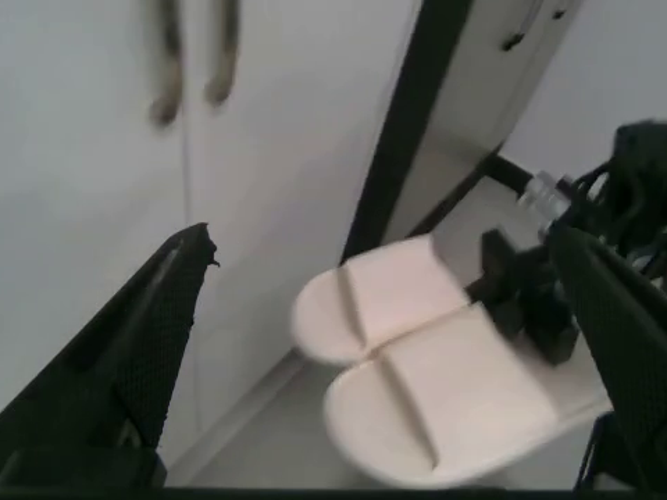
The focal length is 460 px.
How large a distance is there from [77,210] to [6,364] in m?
0.097

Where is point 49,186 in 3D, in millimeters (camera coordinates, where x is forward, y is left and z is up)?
(239, 149, 33)

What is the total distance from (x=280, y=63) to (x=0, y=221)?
0.226 metres

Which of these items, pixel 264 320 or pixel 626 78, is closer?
pixel 264 320

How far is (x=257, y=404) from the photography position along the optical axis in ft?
2.434

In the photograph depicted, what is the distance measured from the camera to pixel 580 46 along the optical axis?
3.333 feet

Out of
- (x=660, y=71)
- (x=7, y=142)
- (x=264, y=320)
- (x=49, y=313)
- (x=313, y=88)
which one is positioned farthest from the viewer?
(x=660, y=71)

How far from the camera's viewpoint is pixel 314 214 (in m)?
0.518

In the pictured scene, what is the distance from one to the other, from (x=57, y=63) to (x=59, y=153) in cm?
4.5

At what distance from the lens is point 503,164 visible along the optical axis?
1.264 metres

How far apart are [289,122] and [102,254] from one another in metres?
0.196

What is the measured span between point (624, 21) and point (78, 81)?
1.125 m

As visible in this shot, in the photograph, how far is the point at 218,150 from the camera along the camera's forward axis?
0.341 metres

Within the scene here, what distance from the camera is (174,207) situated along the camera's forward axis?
32.6cm

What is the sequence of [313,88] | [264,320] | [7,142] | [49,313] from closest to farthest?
[7,142] → [49,313] → [313,88] → [264,320]

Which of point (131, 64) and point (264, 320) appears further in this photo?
point (264, 320)

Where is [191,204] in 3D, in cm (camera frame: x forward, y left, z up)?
(33.8, 10.6, 3.3)

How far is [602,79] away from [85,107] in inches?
44.91

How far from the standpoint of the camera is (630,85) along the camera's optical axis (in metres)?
1.003

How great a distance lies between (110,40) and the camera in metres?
0.236

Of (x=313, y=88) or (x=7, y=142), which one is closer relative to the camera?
(x=7, y=142)

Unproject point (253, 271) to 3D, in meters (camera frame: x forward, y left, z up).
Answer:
(0.457, 0.080, -0.022)

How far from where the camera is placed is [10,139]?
21.3 centimetres
